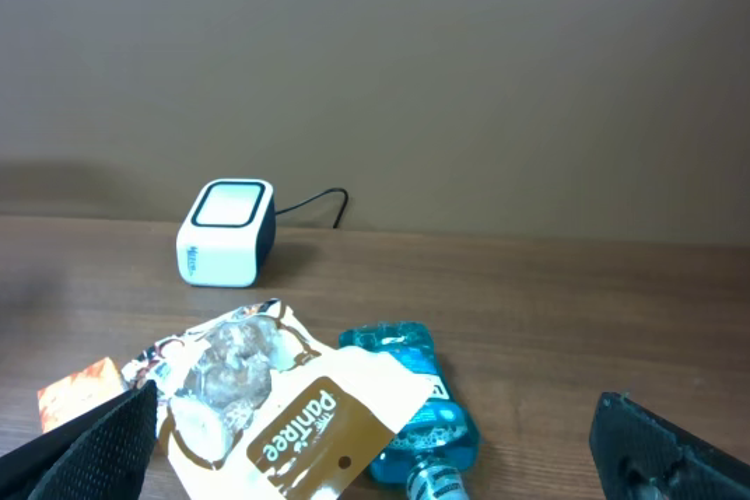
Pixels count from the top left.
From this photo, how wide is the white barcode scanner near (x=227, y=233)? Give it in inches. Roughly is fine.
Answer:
For the white barcode scanner near (x=227, y=233), the width is 4 inches.
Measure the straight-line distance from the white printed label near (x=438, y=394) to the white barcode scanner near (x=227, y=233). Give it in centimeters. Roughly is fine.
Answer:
Taking depth into account, the white printed label near (x=438, y=394) and the white barcode scanner near (x=227, y=233) are 29 centimeters apart.
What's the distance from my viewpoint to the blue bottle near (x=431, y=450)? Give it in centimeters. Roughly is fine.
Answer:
The blue bottle near (x=431, y=450) appears at a camera distance of 27 centimeters.
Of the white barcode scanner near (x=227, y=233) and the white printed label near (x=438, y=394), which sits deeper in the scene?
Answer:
For the white barcode scanner near (x=227, y=233) versus the white printed label near (x=438, y=394), the deeper object is the white barcode scanner.
